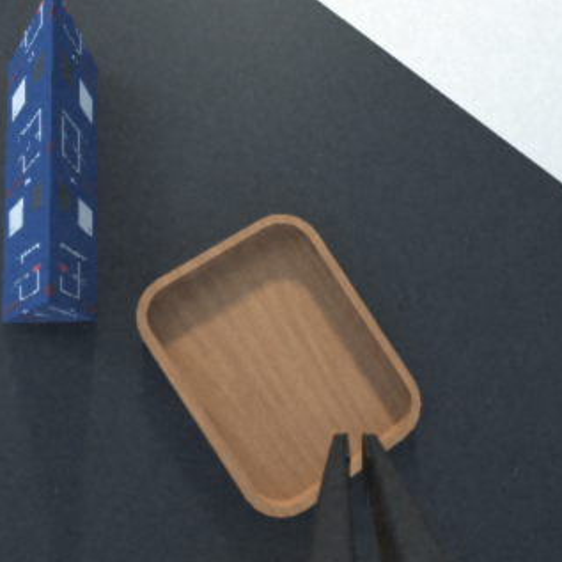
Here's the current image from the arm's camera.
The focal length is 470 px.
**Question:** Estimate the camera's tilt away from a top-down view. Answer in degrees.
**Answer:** 13

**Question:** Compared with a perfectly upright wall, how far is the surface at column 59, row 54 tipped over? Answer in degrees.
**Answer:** 3

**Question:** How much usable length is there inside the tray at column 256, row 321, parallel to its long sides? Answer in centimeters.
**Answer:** 13.4

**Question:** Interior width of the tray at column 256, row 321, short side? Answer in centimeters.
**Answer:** 10.0

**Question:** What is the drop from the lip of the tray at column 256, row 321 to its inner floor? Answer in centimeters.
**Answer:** 1.4

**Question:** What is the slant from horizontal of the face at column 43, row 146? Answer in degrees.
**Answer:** 51

